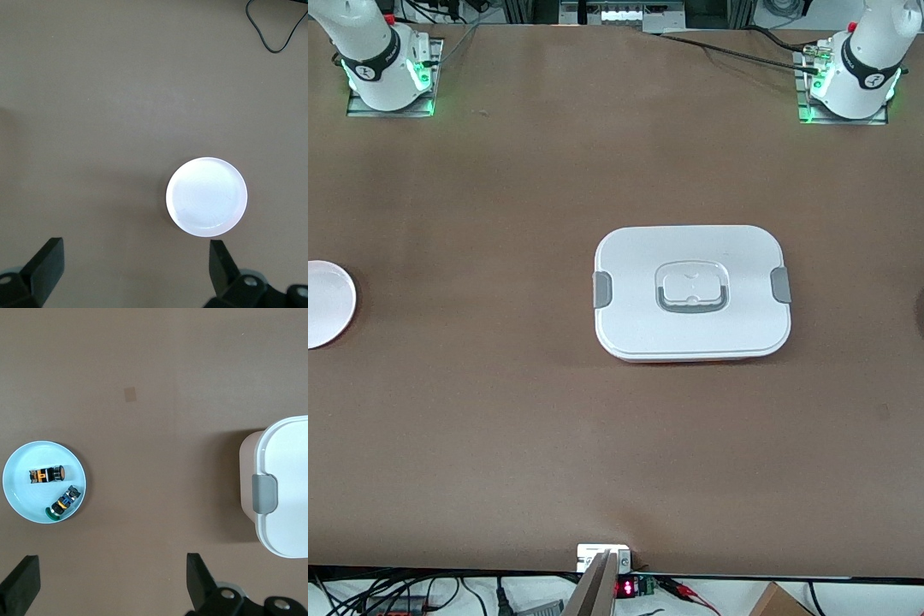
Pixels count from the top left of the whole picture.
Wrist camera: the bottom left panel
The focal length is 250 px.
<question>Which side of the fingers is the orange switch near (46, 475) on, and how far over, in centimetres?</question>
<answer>16.6 centimetres left</answer>
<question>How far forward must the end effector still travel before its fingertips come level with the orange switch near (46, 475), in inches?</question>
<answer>14.1 inches</answer>
